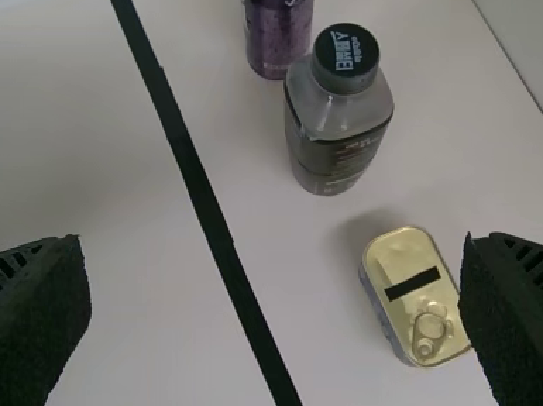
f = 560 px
Question: I want the one farther from the camera, pixel (x=514, y=353) or pixel (x=140, y=271). Format: JSON
Answer: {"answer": "pixel (x=140, y=271)"}

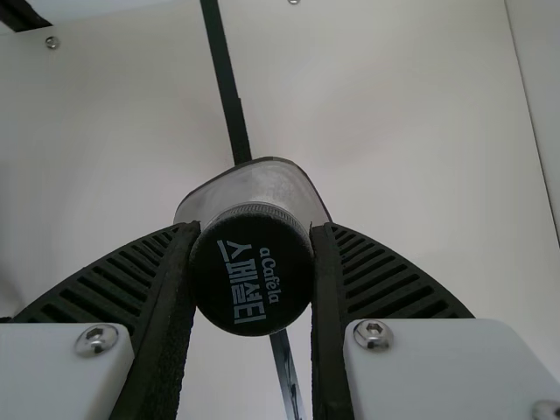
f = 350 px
Question: I want the one farther from the camera, pixel (x=349, y=297) or pixel (x=546, y=196). Format: JSON
Answer: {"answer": "pixel (x=546, y=196)"}

